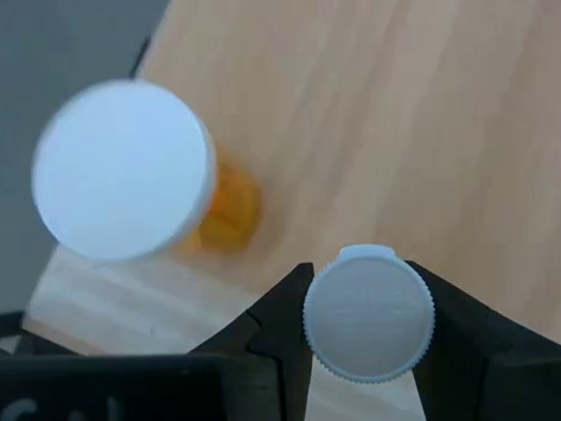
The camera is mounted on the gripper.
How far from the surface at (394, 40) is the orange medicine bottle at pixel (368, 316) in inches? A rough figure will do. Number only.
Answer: 5
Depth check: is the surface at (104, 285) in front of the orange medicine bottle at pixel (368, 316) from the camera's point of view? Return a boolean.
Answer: false
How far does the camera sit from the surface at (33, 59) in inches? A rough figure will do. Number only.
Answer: 53
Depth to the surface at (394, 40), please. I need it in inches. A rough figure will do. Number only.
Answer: 6
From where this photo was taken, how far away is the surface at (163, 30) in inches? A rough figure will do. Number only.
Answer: 7
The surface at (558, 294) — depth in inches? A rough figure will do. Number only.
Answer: 10
